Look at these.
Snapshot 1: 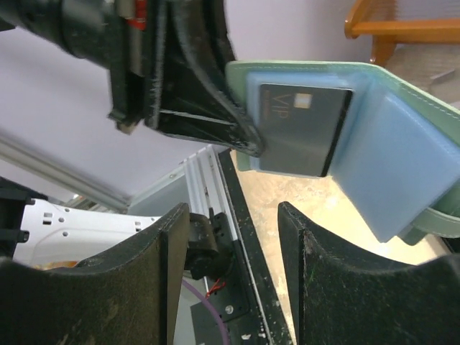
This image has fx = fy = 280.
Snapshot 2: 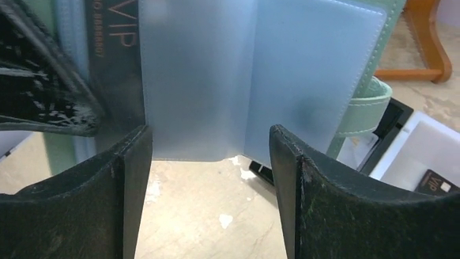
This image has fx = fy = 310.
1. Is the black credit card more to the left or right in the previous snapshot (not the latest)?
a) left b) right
b
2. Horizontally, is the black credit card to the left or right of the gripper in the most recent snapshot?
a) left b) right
a
